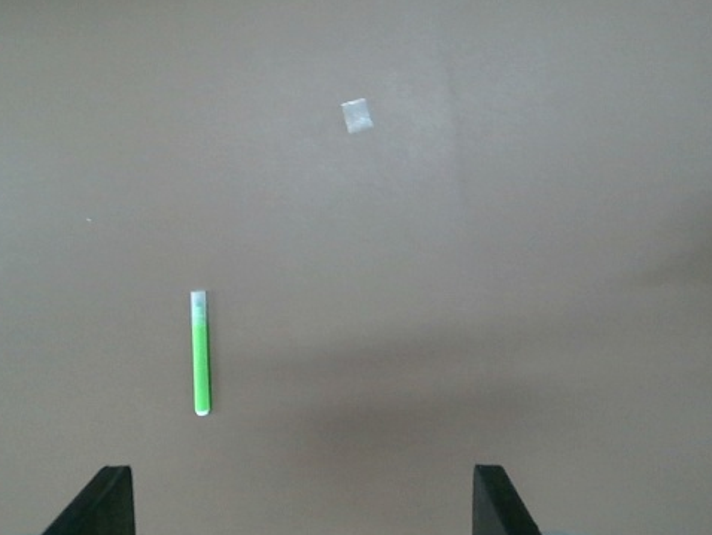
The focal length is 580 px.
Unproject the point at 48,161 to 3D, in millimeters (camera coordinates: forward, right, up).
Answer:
(581, -316, 109)

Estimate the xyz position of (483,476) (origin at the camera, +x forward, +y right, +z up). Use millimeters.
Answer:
(148, 32, -53)

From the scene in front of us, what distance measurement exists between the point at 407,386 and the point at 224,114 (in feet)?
1.068

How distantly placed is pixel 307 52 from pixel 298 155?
10.0 centimetres

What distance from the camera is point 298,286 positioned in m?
0.574

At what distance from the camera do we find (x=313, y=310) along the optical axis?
1.887 ft

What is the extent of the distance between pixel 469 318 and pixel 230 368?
245 millimetres

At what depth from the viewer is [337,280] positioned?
0.572 meters

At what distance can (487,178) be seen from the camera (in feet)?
1.823

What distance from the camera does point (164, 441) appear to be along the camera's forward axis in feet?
1.939

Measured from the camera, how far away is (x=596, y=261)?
55.5 cm

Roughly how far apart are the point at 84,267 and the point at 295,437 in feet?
0.910

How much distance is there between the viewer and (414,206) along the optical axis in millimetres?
562

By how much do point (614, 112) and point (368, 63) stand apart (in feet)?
0.775

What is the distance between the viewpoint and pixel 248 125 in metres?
0.565

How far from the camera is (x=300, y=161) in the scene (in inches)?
22.25

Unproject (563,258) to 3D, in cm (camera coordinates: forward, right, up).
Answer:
(55.7, 19.9, 0.9)

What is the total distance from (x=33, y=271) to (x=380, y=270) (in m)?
0.359
